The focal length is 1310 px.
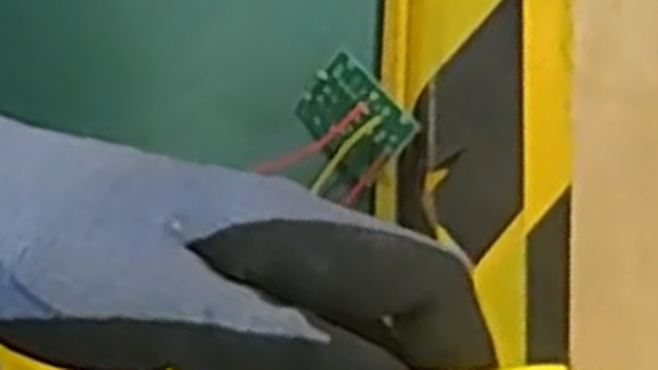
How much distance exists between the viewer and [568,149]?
41.1cm

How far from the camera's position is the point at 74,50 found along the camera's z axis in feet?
1.38

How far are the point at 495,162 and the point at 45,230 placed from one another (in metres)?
0.17

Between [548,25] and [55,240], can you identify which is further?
[548,25]

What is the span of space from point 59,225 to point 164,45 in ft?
0.49

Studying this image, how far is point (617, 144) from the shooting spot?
415 mm

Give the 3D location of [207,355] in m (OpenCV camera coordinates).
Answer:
(-0.026, 0.036, 0.279)

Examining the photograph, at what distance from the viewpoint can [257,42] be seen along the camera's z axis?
0.42 meters

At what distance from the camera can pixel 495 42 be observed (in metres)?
0.42

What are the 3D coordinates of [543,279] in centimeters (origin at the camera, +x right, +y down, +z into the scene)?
(6.3, 2.8, 39.7)

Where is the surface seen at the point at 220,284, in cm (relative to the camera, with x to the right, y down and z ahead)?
(-2.4, 2.1, 28.4)

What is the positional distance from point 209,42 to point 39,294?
6.42 inches

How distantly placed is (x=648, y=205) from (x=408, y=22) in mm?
93

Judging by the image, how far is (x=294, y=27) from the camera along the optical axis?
1.378 feet

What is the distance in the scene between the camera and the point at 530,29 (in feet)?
1.38

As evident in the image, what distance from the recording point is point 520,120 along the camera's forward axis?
0.41 meters

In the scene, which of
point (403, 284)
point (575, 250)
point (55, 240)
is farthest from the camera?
point (575, 250)

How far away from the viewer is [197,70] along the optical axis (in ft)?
1.37

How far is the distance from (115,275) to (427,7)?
0.18m

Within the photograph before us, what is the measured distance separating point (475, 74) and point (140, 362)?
0.17 meters

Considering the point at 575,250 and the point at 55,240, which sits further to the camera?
the point at 575,250

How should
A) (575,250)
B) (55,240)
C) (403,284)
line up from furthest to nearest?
(575,250) > (403,284) > (55,240)

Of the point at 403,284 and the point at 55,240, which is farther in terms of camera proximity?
the point at 403,284
